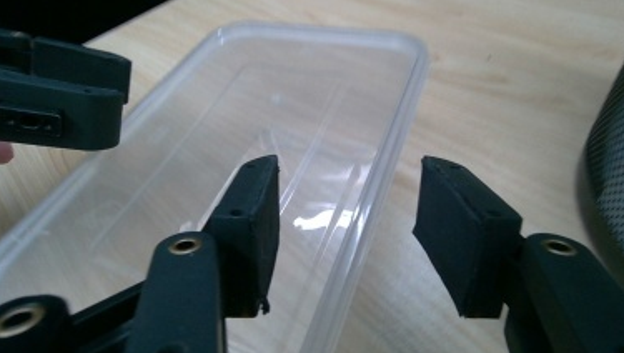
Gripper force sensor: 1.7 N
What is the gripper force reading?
The gripper force reading is 1.7 N.
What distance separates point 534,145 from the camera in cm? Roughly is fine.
20 cm
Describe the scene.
A clear plastic lid or shallow tray with rounded corners lies on a light wood-grain surface, between the open black jaws of a gripper. Another black mechanical part reaches in at the upper left, and a dark mesh object is partly visible at the right edge.
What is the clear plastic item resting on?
A light wood-grain surface
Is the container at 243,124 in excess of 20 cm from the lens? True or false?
true
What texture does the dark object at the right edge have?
It has a fine mesh texture.
